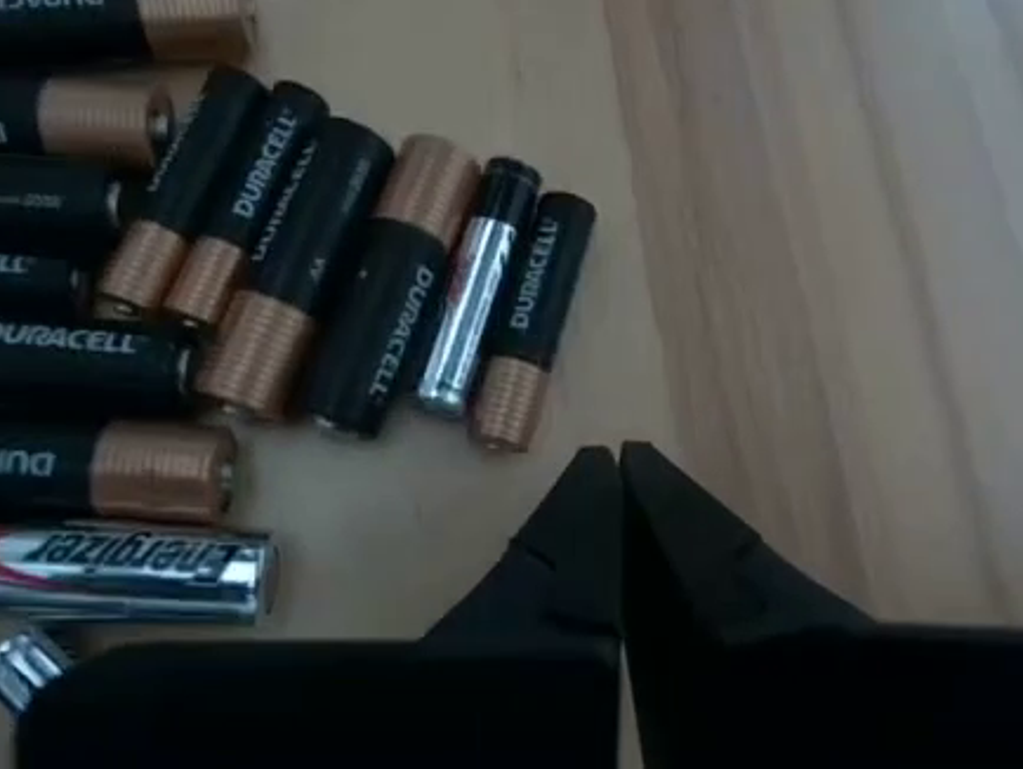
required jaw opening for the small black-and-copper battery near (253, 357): 1.2 centimeters
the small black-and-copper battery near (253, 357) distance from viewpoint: 11.1 centimeters
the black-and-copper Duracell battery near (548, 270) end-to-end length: 4.4 centimeters
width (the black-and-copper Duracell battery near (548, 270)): 1.0 centimeters
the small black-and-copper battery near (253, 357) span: 4.9 centimeters
